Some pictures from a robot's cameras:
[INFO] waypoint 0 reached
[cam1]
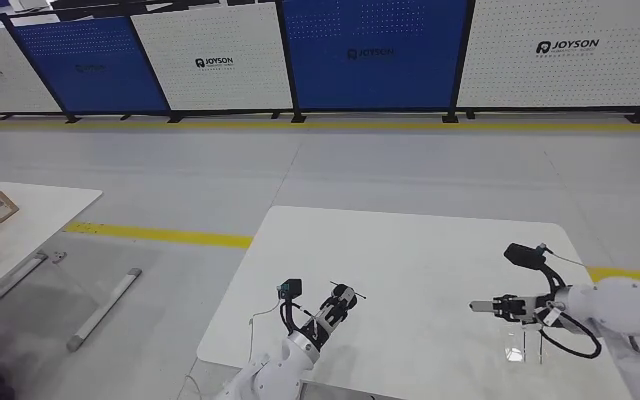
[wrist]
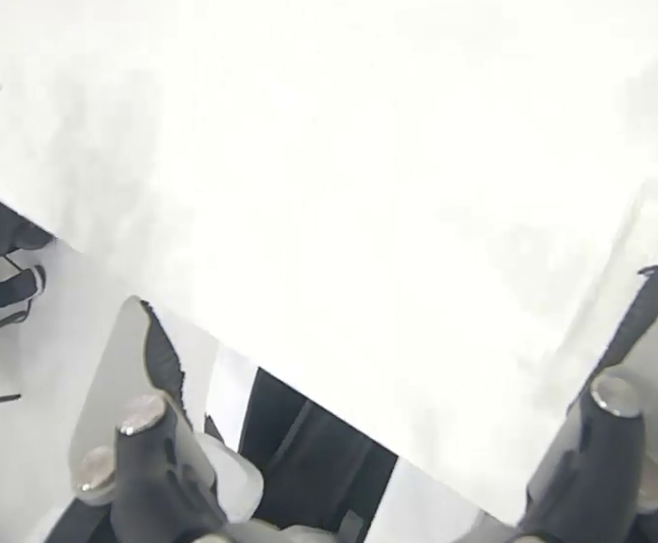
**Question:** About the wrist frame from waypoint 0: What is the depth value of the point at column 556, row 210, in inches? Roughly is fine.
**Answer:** 8

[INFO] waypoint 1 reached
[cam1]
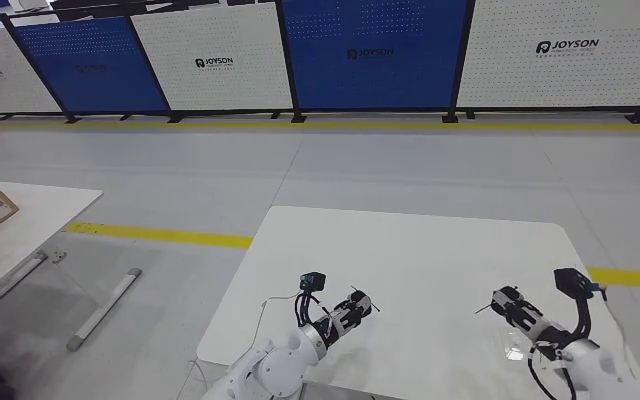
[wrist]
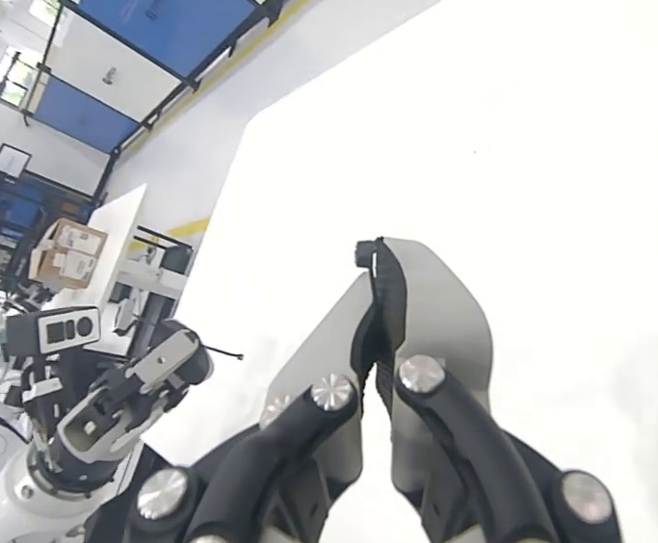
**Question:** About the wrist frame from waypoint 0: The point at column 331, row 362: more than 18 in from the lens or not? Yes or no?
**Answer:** No

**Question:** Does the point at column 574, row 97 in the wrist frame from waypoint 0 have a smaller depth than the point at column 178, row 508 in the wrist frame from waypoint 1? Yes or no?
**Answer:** No

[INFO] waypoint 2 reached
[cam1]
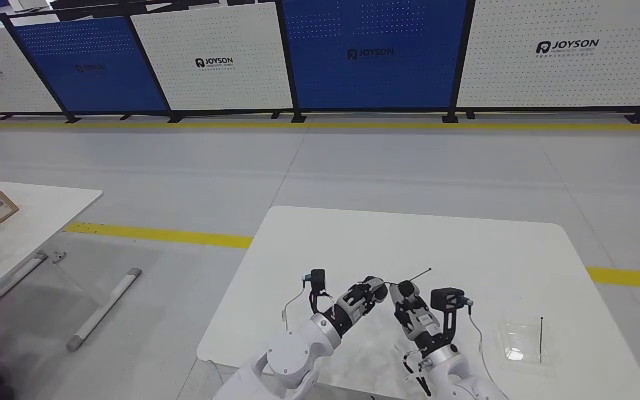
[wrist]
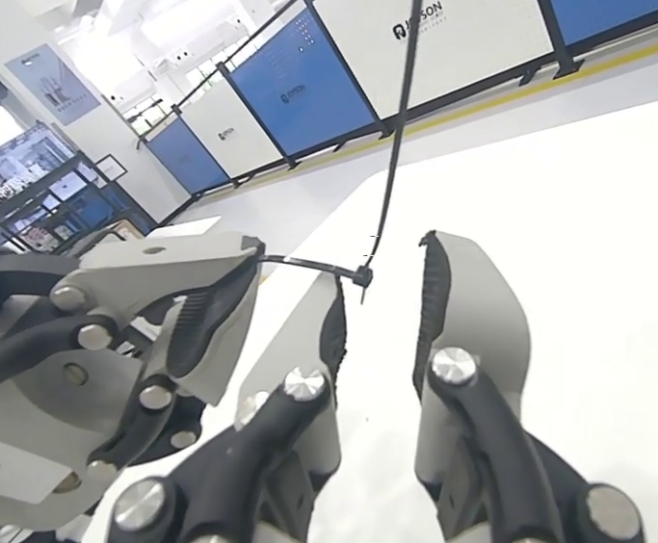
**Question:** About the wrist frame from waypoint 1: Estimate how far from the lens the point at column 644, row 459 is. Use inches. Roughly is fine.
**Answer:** 8

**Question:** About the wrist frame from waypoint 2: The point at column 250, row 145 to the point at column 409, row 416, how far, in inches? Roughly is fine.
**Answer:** 161

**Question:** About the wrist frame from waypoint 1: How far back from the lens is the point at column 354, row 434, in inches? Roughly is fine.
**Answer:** 3

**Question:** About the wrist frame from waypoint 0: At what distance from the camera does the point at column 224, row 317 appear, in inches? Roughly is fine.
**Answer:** 14

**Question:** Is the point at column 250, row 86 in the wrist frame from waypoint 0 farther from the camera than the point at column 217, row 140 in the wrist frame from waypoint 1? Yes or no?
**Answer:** No

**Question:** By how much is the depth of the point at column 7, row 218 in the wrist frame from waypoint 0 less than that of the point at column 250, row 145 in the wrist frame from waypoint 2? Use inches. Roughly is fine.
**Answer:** 96

